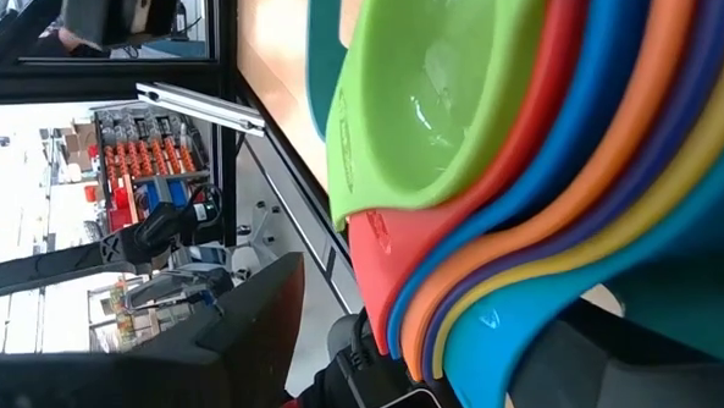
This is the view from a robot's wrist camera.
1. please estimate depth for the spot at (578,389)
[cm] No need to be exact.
7cm
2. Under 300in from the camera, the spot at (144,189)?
yes
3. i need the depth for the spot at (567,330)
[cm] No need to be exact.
7cm
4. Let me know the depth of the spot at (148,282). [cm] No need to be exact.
269cm
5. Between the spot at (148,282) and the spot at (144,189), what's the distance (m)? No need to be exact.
1.45m
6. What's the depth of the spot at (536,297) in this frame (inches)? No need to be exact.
3in
